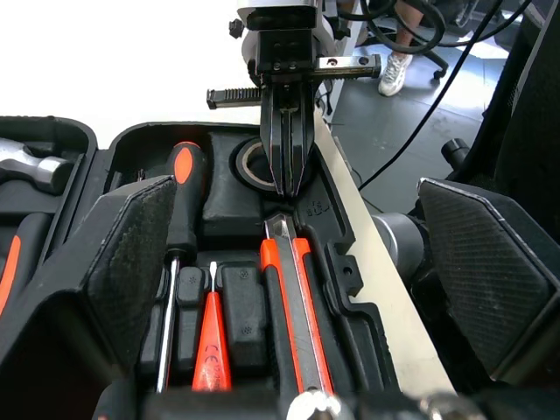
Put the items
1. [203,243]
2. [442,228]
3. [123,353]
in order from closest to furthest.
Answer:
[123,353] → [442,228] → [203,243]

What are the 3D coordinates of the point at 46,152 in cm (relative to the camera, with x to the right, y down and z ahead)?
(-15.7, -3.6, 22.7)

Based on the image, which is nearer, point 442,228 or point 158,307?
point 442,228

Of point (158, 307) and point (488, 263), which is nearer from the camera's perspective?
point (488, 263)

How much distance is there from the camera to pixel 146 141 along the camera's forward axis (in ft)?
0.778

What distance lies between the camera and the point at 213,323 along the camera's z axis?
0.160 meters

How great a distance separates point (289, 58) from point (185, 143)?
88 mm

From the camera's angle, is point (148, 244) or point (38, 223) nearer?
point (148, 244)

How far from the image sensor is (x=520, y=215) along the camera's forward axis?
0.225ft

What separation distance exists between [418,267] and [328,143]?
0.512 feet

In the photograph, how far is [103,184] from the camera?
19.6cm

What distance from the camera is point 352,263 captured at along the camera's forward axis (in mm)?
184

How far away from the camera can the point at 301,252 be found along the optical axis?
0.194 meters

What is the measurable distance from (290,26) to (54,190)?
0.172 m

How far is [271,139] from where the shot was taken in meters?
0.212

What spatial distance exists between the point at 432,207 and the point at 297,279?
0.102m

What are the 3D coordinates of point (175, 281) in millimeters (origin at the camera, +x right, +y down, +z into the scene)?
(-53, 37, 171)

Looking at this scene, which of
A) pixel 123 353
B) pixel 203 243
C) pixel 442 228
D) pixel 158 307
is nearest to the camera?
pixel 123 353

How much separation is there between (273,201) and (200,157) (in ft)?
0.190

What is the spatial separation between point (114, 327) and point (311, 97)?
0.192 metres

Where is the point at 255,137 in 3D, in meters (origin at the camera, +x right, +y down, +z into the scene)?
(-0.018, -0.050, 0.248)

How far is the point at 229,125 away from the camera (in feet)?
0.803

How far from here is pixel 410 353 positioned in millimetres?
195
